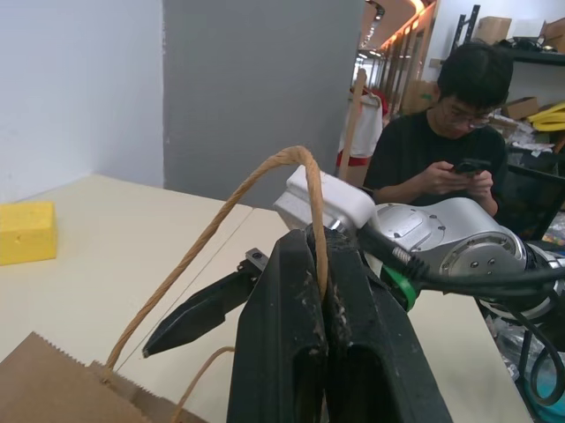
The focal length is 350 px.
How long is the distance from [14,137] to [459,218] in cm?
67.4

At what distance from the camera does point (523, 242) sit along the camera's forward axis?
0.817ft

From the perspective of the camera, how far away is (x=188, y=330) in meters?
0.18

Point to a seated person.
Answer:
(441, 145)

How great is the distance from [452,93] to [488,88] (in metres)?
0.08

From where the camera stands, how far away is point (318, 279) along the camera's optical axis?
6.8 cm

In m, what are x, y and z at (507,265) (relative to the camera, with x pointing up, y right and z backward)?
(-0.035, 0.151, -0.232)

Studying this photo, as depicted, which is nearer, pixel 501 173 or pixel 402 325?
pixel 402 325

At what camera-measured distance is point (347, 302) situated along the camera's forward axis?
0.204ft

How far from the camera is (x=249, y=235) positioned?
1.920 feet

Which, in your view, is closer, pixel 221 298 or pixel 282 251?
pixel 282 251

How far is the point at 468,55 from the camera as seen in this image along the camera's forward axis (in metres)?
0.83

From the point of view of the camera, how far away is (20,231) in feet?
1.43

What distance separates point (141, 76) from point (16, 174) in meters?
0.38

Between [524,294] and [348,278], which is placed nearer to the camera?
[348,278]

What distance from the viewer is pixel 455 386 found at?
1.147 feet

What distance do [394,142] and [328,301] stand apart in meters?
1.02

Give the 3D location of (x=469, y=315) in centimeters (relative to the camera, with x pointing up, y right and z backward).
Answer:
(-13.5, 24.7, -46.0)
